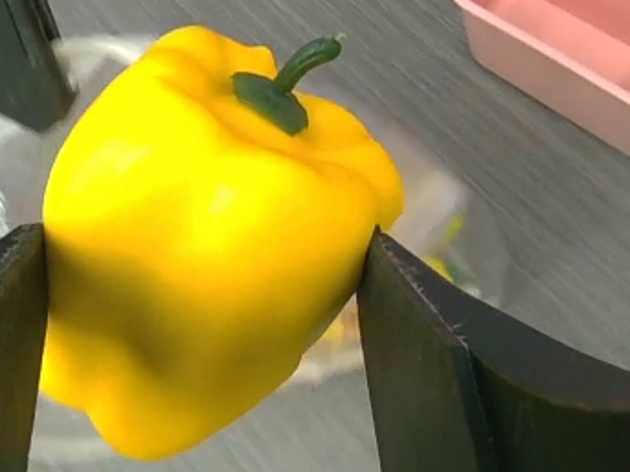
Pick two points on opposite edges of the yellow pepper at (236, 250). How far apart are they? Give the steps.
Physical size ≈ 6.1 cm
Endpoints: (76, 125), (328, 322)
Apparent size = √((328 − 76)² + (322 − 125)²) = 320 px
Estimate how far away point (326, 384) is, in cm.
39.8
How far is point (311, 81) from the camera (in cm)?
46.0
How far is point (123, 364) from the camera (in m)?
0.14
